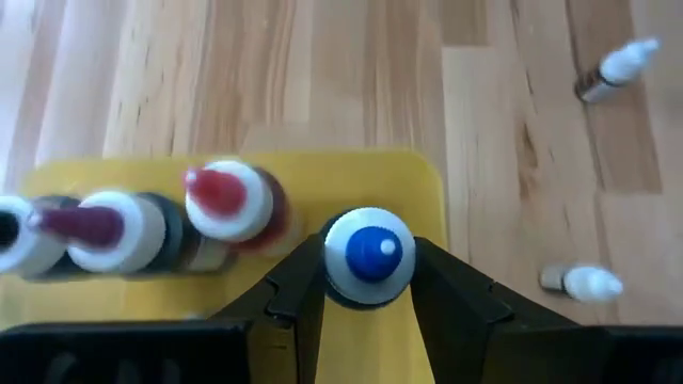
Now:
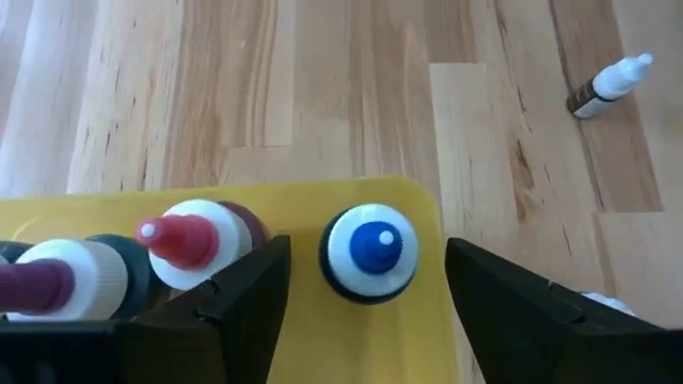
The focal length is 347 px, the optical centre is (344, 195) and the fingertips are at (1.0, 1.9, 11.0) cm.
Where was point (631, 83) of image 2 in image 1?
[638, 69]
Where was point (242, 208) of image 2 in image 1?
[266, 173]
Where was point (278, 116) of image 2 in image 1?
[295, 94]
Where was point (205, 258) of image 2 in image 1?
[235, 211]
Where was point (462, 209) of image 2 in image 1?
[467, 186]
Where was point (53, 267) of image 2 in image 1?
[108, 214]
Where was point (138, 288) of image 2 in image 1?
[173, 238]
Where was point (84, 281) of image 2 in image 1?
[133, 227]
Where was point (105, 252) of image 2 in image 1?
[148, 205]
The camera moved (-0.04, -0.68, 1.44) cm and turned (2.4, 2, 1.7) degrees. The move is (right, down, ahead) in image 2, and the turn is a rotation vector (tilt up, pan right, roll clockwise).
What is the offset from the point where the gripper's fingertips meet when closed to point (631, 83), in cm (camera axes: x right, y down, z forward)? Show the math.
Match in image 1: (638, 69)
Lens distortion: small
Corrected for the turn = (638, 69) rotated by (-2.4, -2, -1.7) degrees = (610, 80)
Disparity in x = 610 - 631 = -21 px
Pixels from centre = 610 - 344 = 266 px
Depth = (focal length * move right - pixels from centre * move ahead) / disparity = (347 * (-0.04) - 266 * 1.44) / (-21) = (-13.88 - 383.04) / (-21) = -396.92 / (-21) = 18.9 cm
Right of the camera ~ 15.9 cm
Down from the camera ~ -6.2 cm
From the fingertips = (right, down, depth) - fingertips = (15.9, -6.2, 18.9) - (1.0, 1.9, 11.0) = (14.9, -8.1, 7.9) cm
Is that point where the fingertips would close? no
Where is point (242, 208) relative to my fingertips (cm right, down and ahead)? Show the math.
Match in image 1: (266, 173)
Lens distortion: small
Corrected for the turn = (266, 173) rotated by (-2.4, -2, -1.7) degrees = (253, 190)
Disparity in y = 190 - 208 = -18 px
Pixels from centre = 190 - 195 = -5 px
Depth = (focal length * move down - pixels from centre * move ahead) / disparity = (347 * (-0.68) - (-5) * 1.44) / (-18) = (-235.96 - (-7.2)) / (-18) = -228.76 / (-18) = 12.7 cm
Right of the camera = (x - centre x) * depth / focal length = (242 - 344) * 12.7 / 347 = -3.7 cm
Down from the camera = (y - centre y) * depth / focal length = (208 - 195) * 12.7 / 347 = 0.5 cm
From the fingertips = (right, down, depth) - fingertips = (-3.7, 0.5, 12.7) - (1.0, 1.9, 11.0) = (-4.7, -1.4, 1.7) cm
Is that point where the fingertips would close? no
